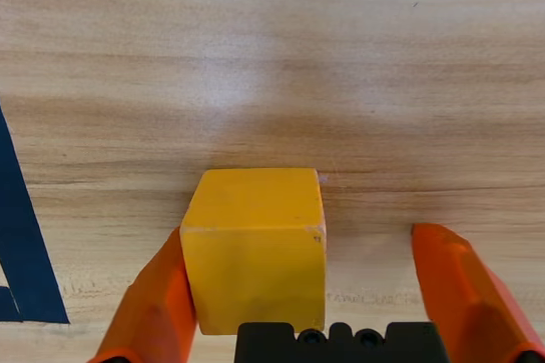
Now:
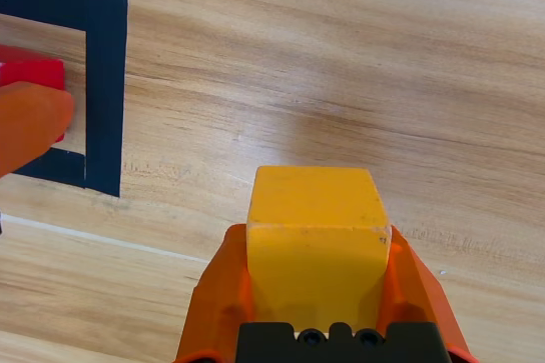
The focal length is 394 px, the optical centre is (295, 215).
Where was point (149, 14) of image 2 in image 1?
[33, 103]
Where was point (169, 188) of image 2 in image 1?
hidden
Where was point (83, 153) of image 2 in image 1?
[6, 285]
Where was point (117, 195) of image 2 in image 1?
[66, 322]
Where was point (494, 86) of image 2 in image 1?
[534, 111]
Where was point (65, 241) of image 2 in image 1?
out of view
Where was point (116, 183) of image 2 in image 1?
[60, 309]
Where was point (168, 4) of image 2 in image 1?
[55, 85]
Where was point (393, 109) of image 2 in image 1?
[399, 164]
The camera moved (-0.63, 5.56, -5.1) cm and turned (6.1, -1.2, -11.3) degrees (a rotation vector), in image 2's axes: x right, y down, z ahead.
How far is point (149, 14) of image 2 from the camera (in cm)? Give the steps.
In image 1: (33, 103)
Lens distortion: small
Corrected for the turn = (33, 103) rotated by (-6.1, 1.2, 11.3) degrees = (74, 102)
Disparity in y = 102 − 14 = 88 px
Pixels from centre = 102 − 215 = -113 px
Depth = (focal length × move down − pixels from centre × move ahead) ÷ disparity = (394 × 5.56 − (-113) × (-5.1)) ÷ 88 = (2190.64 − 576.3) ÷ 88 = 1614.34 ÷ 88 = 18.3 cm
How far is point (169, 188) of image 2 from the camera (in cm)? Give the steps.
In image 1: hidden, so can't triangulate
Estimated depth ≈ 21.5 cm
